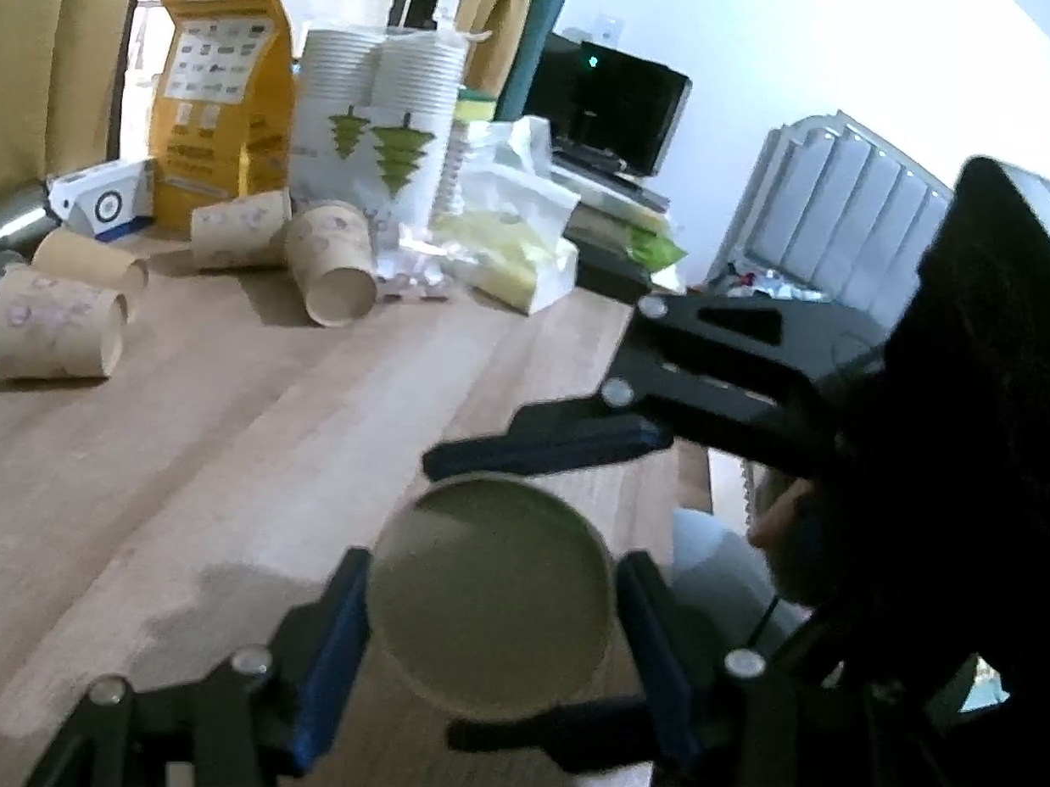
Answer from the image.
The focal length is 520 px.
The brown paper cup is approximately 5.1 centimeters in width.
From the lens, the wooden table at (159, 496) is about 20.9 centimeters away.
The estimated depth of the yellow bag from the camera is 33.6 centimeters.
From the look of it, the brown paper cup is 10.2 centimeters from the camera.
